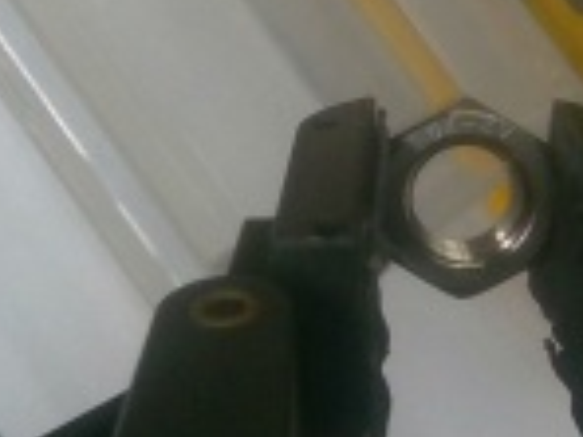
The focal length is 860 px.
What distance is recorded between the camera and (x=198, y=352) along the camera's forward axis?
2.72 inches

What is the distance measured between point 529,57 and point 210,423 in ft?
0.588

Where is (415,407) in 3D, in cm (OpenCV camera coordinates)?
(4.9, 7.3, 33.8)

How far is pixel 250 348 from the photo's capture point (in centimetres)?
6.9

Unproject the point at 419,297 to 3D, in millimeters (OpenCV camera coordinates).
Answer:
(51, 30, 337)

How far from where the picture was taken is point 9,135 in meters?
0.336

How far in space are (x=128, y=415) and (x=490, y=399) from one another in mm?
295

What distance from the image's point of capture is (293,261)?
0.077 m

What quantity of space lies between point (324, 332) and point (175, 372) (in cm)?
1.7

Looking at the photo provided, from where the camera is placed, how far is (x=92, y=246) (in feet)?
1.104

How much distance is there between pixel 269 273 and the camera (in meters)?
0.078

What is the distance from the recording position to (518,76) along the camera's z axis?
0.736 feet

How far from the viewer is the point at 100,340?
1.104ft

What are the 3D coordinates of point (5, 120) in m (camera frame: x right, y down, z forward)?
(-0.108, -0.038, 0.336)

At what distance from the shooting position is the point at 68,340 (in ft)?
1.104
